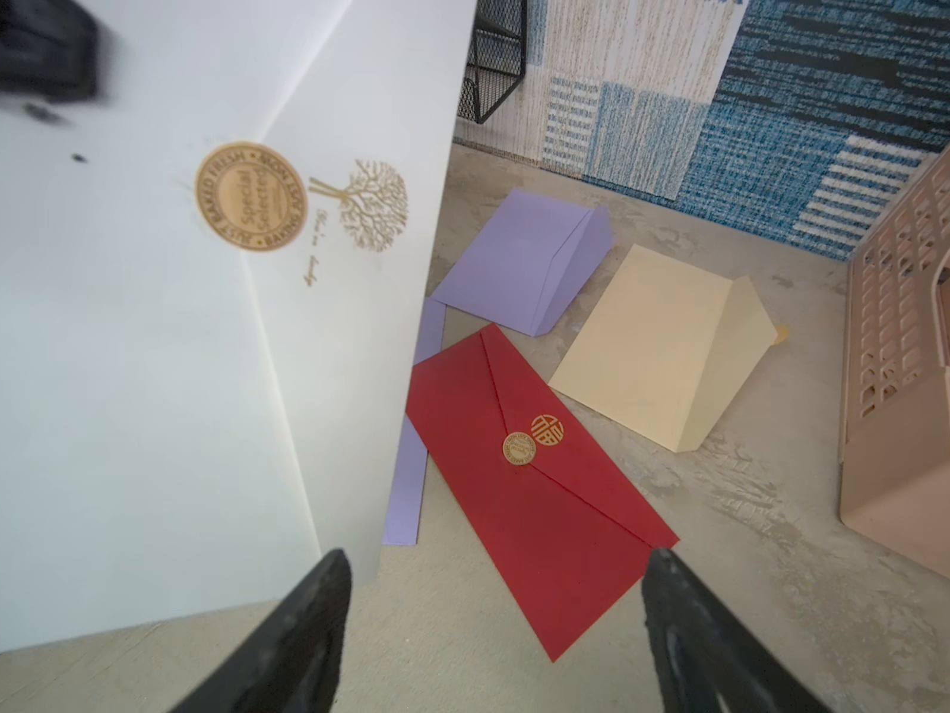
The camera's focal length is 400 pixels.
Prompt: Need to align with the round gold sticker: what's my horizontal and vertical correction in mm? Answer in JSON. Count right and up as positive.
Response: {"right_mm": -67, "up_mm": 75}

Prompt: The distance from the gripper fingertips to the envelope is what in mm? Answer in JSON.
Response: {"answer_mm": 104}

Prompt: How far should the end effector advance along its axis to be level with the round gold sticker in mm? Answer in JSON.
Response: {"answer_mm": 51}

